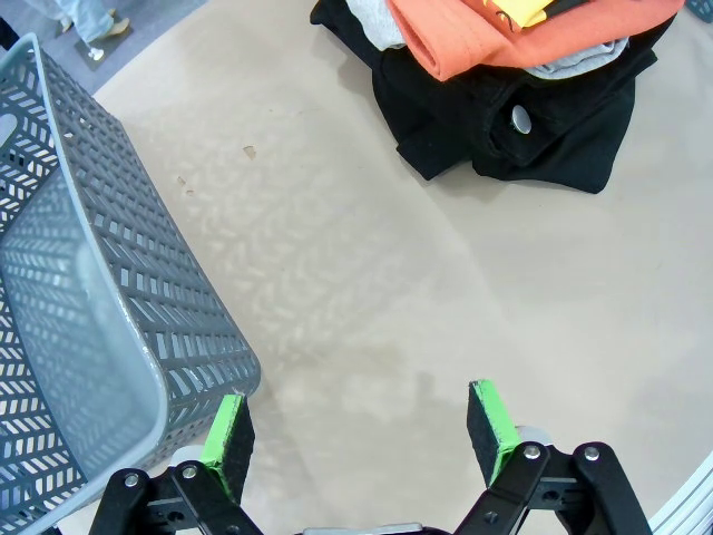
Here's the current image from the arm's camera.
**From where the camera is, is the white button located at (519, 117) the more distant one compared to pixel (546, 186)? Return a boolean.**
False

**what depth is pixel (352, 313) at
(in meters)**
0.253 meters

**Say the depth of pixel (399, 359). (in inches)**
9.6 inches

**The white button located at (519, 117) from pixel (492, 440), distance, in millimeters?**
162 millimeters

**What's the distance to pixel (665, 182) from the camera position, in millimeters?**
236 millimeters

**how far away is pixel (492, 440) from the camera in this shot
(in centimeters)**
10.3 centimeters

